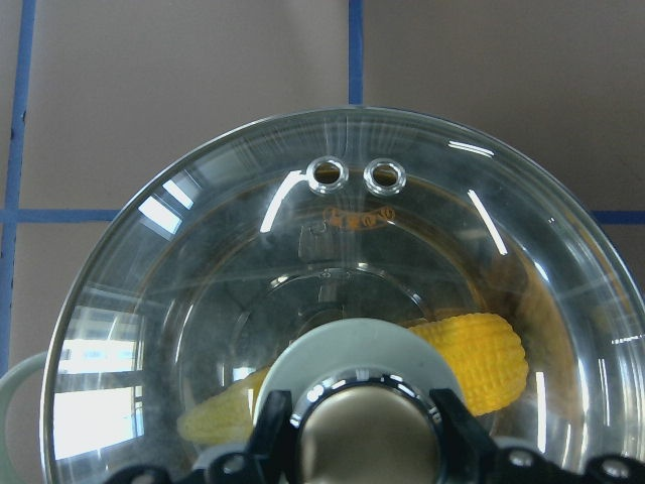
1. depth check: the surface at (336, 227) beyond the beige ball knob at pixel (363, 429)?
Yes
2. Which of the surface at (153, 299) and the surface at (26, 441) is at the greater distance from the camera?
The surface at (26, 441) is further.
3. Is the surface at (521, 87) further away from the camera than the surface at (57, 377)?
Yes
4. How far apart, point to point, are the surface at (57, 377) and the beige ball knob at pixel (363, 429)?
Straight line: 0.128 m.
5. What's the 3D distance the surface at (521, 87) to the surface at (198, 202)?
That's roughly 0.263 m.
6. Report the depth value at the surface at (7, 216).
The depth is 0.327 m.
7. What distance is the surface at (198, 202) from the camera at?
Roughly 0.201 m.
